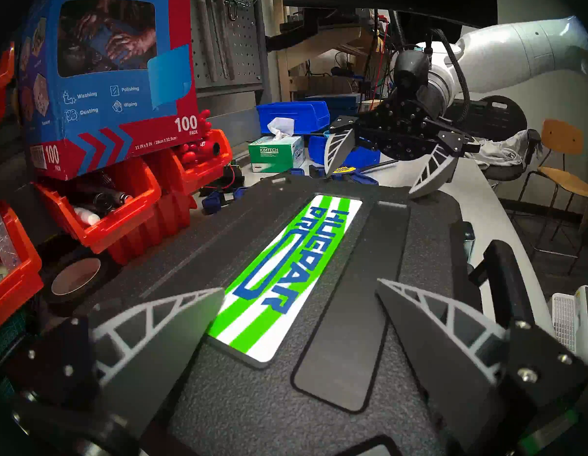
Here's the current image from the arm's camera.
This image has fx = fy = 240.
**Of the tissue box at (278,152) and the spot at (506,142), which has the smaller depth?**
the tissue box at (278,152)

**Length of the straight line joining the spot at (323,23) and the tape roll at (76,277), in centimeters?**
99.5 cm

**How much distance separates the camera from the tape roll at (76,277), in centimeters?**
29.7 cm

**depth of the spot at (340,400)
Report lengths in centimeters.**
7.3 cm

**Can you tell how far the textured lid at (257,408) is from the camera, in centimeters?**
7.3 cm

